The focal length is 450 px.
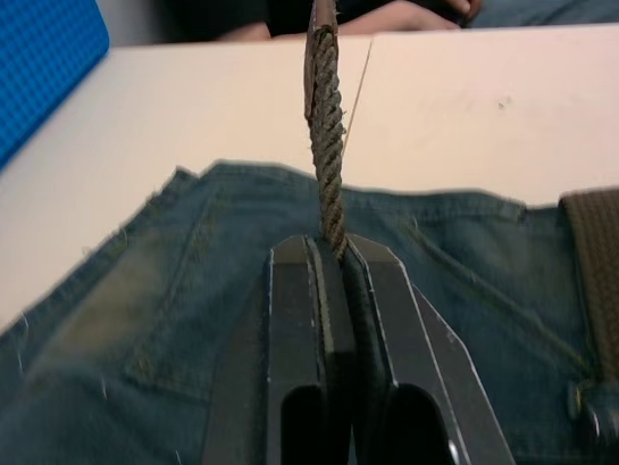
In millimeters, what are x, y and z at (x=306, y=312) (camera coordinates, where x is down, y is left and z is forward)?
(11, 1, 65)

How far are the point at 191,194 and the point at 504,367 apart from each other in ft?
0.737

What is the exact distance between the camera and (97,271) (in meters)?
0.279

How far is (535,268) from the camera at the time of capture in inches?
8.76

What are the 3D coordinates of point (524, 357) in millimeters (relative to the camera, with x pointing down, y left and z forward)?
(55, -94, 196)

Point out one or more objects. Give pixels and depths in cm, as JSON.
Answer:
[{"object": "belt", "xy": [324, 109], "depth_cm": 8.9}]

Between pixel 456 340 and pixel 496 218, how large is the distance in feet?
0.658

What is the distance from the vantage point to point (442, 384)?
0.058 meters

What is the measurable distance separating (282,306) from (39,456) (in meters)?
0.190

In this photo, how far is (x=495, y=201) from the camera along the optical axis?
0.831ft

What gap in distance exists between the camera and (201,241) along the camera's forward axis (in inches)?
11.33

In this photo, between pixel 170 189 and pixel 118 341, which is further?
pixel 170 189

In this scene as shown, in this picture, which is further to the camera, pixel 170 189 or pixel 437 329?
pixel 170 189

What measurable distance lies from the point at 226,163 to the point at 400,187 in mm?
125

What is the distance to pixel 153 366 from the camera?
0.233 metres

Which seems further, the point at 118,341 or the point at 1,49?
the point at 1,49

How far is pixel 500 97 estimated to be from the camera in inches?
13.23

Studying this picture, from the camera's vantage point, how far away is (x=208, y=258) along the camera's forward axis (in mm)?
278
